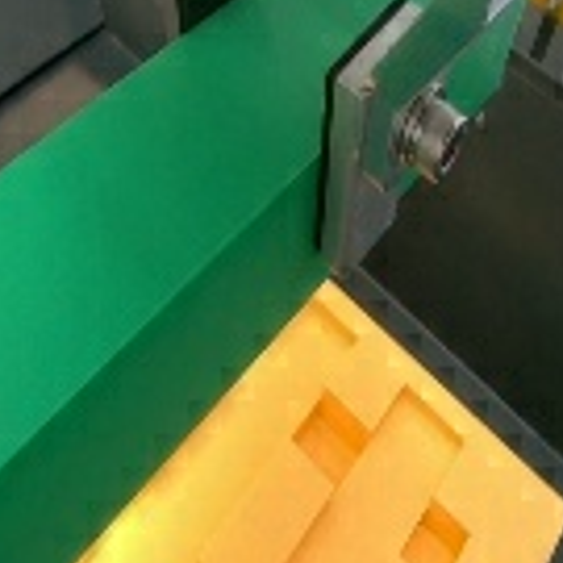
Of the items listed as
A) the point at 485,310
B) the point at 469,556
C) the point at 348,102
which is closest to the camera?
the point at 348,102

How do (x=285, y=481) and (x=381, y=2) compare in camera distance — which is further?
(x=285, y=481)

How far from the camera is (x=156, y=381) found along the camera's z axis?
108 millimetres

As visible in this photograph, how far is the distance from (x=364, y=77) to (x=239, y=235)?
0.029 m

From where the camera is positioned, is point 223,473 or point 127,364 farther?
point 223,473

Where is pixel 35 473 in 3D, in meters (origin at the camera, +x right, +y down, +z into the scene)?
(-0.036, 0.021, 0.092)

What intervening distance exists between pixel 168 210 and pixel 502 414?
0.370 m

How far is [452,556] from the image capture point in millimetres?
354

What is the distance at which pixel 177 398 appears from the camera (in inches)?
4.55

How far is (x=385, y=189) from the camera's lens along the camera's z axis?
0.412 ft

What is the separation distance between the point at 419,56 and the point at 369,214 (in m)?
0.024

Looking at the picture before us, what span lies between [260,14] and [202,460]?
9.47 inches

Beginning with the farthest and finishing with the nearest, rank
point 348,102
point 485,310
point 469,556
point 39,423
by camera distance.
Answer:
1. point 485,310
2. point 469,556
3. point 348,102
4. point 39,423

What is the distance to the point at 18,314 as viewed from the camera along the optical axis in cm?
9.7

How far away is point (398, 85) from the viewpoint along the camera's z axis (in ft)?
0.372

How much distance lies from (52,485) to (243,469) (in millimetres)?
258

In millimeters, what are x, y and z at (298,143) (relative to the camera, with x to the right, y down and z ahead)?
(3, -19, 121)

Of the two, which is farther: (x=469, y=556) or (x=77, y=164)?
(x=469, y=556)

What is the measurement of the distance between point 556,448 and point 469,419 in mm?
94

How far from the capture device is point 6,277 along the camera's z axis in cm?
10.0

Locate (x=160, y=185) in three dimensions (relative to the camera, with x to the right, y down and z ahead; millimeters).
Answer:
(-21, -13, 113)

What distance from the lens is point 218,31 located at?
13.6 cm

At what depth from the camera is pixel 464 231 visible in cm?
41.0
